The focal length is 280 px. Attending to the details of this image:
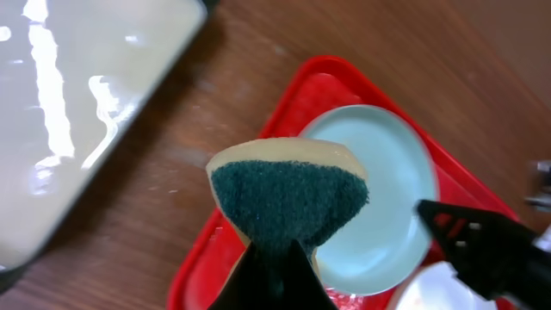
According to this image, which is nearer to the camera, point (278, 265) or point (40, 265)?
point (278, 265)

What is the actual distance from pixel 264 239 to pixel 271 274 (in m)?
0.01

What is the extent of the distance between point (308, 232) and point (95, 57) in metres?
0.22

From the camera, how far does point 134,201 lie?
0.21 metres

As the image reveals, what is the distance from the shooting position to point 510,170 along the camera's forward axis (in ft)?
1.35

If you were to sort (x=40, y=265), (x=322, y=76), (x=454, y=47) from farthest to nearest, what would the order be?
(x=454, y=47), (x=322, y=76), (x=40, y=265)

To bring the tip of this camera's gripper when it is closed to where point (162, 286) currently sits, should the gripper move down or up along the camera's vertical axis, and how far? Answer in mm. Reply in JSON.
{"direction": "down", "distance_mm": 68}

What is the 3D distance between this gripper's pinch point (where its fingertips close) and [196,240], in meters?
0.15

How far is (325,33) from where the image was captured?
30.3cm

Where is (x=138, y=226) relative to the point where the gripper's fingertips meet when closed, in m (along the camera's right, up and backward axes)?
(-0.105, -0.021, -0.119)

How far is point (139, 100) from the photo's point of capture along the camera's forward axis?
21.9 centimetres

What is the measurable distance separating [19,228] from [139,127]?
0.10m

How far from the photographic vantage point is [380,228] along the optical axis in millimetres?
298

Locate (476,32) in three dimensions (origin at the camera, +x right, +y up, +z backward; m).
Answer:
(0.299, 0.184, -0.412)

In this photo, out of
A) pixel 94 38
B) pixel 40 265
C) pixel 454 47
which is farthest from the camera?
pixel 454 47

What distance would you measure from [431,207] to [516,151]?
25.2 cm

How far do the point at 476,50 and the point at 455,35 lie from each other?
48 mm

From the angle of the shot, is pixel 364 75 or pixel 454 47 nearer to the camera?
pixel 364 75

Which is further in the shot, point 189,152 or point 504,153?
point 504,153

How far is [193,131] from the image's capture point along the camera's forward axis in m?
0.24

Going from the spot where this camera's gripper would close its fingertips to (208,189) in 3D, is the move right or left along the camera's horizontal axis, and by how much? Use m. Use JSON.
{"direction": "left", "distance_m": 0.056}

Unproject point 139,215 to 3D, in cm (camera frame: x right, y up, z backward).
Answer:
(-10.6, -4.6, -21.5)

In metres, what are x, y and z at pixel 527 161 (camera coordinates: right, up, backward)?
(0.394, -0.008, -0.433)

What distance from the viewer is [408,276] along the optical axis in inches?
12.14

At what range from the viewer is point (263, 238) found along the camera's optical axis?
3.28 inches

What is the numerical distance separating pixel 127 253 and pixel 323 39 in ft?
0.90

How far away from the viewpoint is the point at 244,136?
0.836ft
